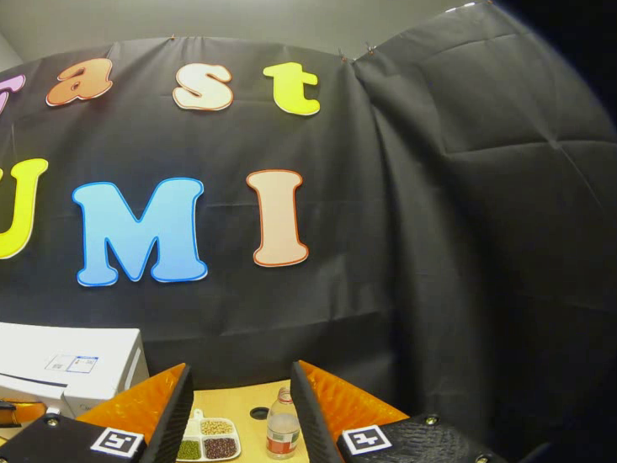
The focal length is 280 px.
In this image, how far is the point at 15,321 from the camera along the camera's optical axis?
0.993 ft

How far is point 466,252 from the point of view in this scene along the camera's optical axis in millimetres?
557

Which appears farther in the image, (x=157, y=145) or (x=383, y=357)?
(x=383, y=357)

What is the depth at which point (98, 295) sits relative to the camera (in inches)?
17.44

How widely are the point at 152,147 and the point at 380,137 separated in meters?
0.637

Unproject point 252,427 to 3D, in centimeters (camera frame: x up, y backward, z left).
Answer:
(-43.6, -39.0, 8.2)

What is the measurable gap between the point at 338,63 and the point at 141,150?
77.8cm

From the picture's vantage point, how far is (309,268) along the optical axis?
2.258 ft

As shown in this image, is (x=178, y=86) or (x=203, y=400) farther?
(x=178, y=86)

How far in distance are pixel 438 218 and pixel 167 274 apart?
66.3cm

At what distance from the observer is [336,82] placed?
2.603ft

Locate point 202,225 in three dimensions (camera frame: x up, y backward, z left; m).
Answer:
(0.019, -0.579, 0.240)

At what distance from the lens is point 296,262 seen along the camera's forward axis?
0.674 metres

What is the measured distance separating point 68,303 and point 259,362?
0.501 meters

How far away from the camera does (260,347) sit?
0.600 m

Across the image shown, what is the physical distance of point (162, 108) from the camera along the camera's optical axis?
542 millimetres

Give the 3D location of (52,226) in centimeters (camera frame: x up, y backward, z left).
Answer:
(2.9, -39.5, 55.7)

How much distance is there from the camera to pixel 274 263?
649mm

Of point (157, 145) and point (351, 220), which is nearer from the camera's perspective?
point (157, 145)

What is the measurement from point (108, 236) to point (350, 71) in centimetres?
97.2

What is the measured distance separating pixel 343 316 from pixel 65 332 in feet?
2.182
